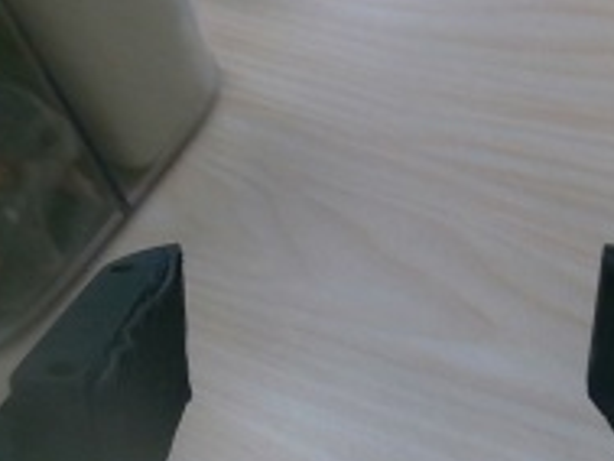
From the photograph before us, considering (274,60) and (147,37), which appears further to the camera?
(274,60)

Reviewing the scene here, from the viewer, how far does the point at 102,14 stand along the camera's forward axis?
0.634ft

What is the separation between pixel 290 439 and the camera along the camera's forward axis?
179 millimetres

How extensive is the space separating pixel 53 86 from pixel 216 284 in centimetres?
7.1

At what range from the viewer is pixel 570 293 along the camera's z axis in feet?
0.620

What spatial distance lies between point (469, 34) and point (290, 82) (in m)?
0.068

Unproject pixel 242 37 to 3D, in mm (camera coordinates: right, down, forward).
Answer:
(-25, -76, 280)

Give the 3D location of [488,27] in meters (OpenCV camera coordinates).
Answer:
(0.067, -0.074, 0.258)

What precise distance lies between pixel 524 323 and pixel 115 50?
0.448ft

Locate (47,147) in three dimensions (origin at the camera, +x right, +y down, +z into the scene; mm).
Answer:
(-71, -22, 195)

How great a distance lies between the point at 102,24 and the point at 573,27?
0.161 metres

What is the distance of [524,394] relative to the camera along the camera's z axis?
175 mm

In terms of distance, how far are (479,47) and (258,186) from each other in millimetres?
95

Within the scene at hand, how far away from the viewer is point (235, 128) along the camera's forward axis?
250 millimetres

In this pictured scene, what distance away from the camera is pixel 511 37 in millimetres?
253

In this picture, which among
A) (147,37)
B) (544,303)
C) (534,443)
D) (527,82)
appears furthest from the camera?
(527,82)

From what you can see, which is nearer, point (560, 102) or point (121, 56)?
point (121, 56)

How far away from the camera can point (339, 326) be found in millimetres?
196

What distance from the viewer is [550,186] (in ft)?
0.693

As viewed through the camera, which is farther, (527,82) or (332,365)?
(527,82)

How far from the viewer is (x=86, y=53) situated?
0.194 meters

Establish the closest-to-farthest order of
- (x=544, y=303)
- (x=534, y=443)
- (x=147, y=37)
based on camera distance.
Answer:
(x=534, y=443)
(x=544, y=303)
(x=147, y=37)
